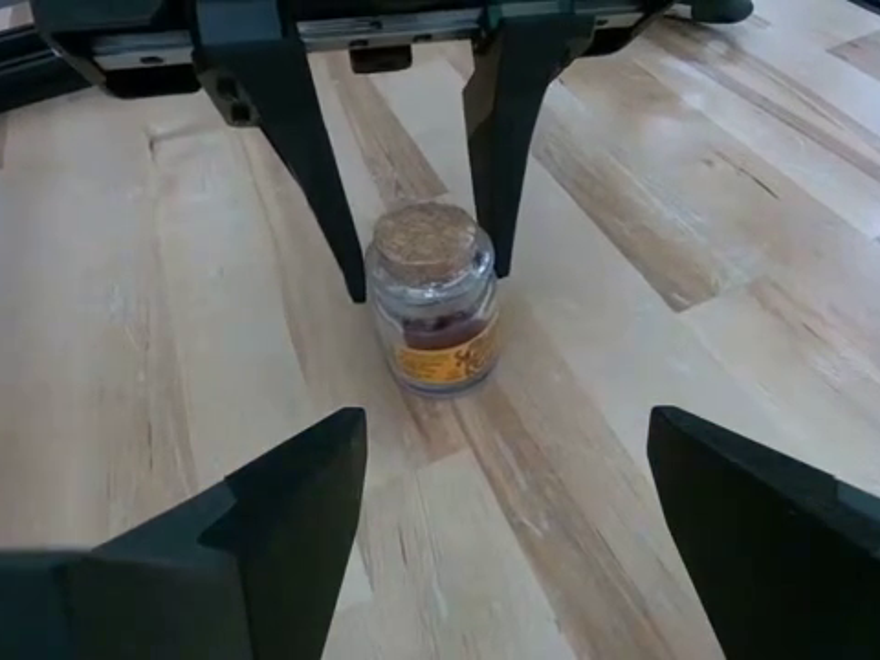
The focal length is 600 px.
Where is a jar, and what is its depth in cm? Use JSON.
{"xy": [431, 253], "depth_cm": 17.0}
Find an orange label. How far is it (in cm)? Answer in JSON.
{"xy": [451, 365], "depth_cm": 19.3}
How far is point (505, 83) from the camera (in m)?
0.173
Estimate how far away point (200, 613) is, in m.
0.052
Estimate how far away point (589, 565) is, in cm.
16.9
